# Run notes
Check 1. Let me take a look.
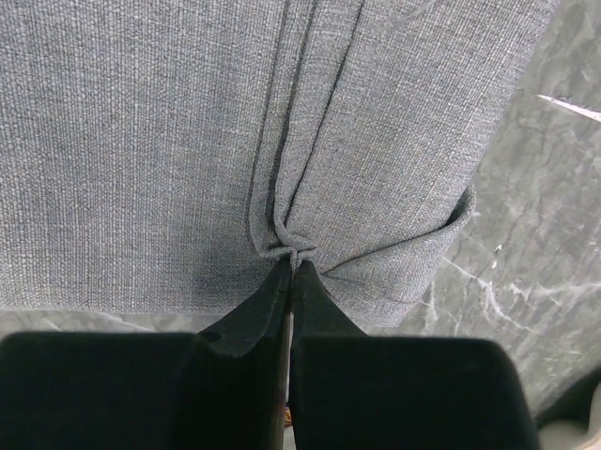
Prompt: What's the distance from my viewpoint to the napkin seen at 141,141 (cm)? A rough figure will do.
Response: 12

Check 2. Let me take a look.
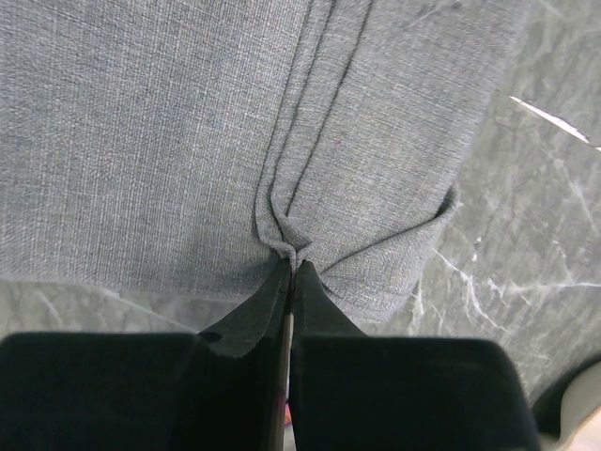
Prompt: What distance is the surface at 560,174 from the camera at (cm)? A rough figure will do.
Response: 20

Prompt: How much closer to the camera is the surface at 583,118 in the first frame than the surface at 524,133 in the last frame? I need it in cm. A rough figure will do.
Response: 3

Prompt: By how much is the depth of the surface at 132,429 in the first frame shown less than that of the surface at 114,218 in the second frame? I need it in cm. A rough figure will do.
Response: 10

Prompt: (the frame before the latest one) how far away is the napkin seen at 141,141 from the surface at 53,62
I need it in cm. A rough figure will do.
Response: 3

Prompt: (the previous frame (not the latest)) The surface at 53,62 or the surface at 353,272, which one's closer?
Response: surface at 53,62

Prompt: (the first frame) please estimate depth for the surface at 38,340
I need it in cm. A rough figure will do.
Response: 3

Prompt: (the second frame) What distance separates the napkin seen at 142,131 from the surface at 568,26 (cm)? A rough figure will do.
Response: 18

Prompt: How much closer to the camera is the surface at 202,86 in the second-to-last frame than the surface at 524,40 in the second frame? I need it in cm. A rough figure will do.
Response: 4

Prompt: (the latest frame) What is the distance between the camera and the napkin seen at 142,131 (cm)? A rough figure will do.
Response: 12

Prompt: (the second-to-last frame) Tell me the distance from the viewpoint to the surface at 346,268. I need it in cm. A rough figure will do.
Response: 16

